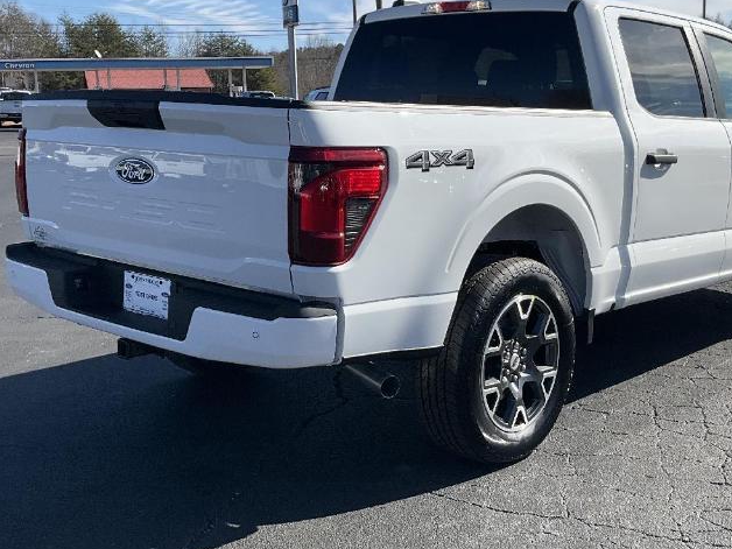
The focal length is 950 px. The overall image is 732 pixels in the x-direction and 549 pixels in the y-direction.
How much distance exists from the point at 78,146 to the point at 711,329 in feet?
14.2

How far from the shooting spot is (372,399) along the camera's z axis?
5.00m

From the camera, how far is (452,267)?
366 cm

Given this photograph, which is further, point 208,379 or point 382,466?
point 208,379

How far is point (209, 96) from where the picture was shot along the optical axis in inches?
139

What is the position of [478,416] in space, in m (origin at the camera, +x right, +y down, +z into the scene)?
(0.45, 0.57, 3.85)

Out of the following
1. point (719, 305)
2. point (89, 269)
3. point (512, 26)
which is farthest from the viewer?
point (719, 305)

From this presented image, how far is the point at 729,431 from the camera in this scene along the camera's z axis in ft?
14.7

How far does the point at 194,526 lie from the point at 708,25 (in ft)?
13.3

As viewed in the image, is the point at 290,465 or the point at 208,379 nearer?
the point at 290,465

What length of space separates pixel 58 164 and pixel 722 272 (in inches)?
142

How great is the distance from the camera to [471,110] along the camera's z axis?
3715 millimetres

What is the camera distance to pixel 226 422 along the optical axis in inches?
184

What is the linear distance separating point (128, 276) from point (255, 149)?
0.92 meters

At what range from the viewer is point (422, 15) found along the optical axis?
5.12 metres

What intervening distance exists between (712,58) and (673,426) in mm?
2225

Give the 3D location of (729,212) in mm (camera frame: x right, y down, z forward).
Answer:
(2046, -349, 5336)

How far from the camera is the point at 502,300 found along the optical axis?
12.6 feet

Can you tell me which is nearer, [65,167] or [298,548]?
[298,548]

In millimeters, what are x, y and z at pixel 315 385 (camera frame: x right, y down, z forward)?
(-276, 600, 5228)

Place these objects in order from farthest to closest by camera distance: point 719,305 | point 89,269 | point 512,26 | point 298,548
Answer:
point 719,305
point 512,26
point 89,269
point 298,548

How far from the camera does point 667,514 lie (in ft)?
11.9

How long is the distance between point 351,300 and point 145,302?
3.07ft
